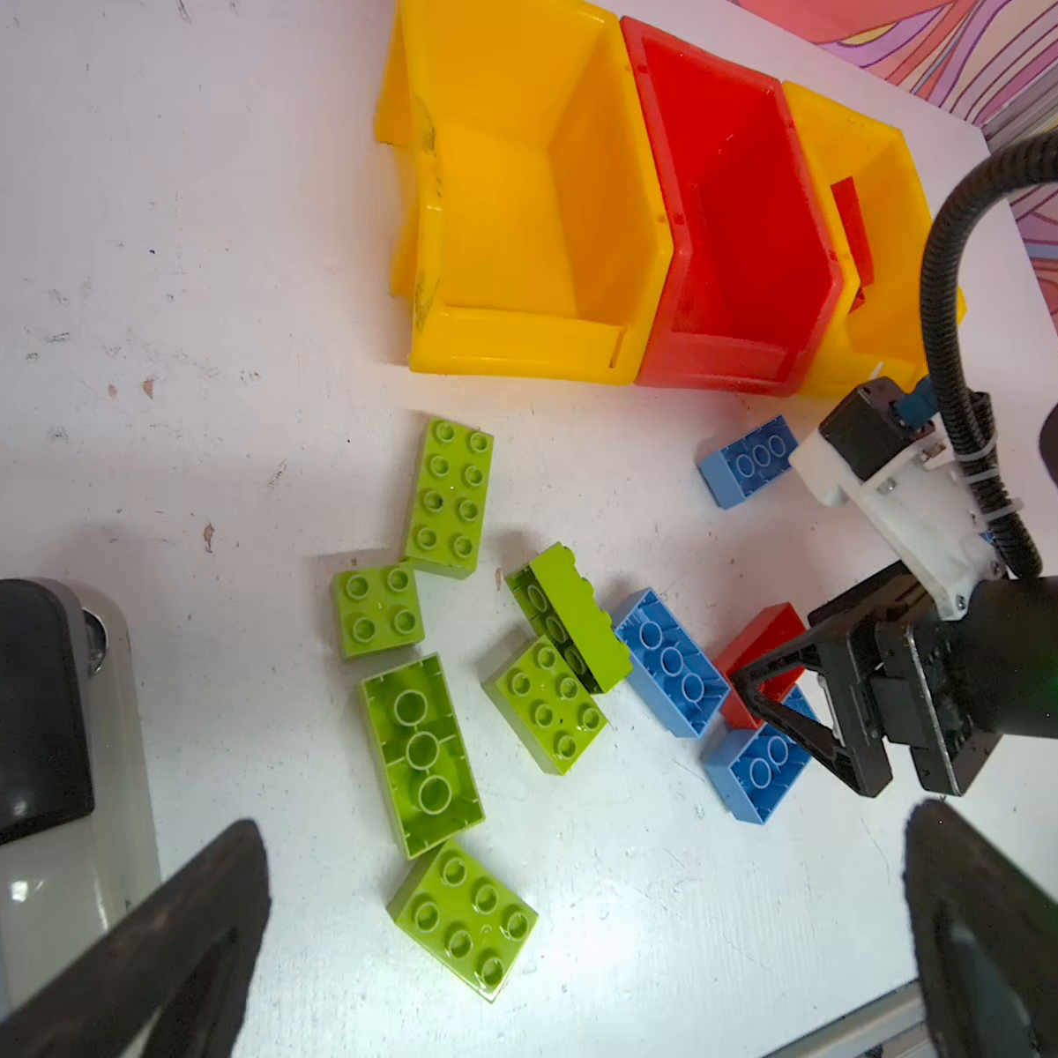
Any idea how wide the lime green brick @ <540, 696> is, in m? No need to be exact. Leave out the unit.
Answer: 0.05
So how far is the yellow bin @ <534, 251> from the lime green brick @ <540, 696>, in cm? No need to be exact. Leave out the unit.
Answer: 24
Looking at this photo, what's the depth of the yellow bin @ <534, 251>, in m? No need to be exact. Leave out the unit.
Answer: 0.35
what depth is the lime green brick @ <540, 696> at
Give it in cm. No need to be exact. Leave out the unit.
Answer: 26
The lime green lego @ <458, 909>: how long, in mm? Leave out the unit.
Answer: 51
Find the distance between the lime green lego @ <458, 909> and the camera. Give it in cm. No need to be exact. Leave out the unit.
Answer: 22
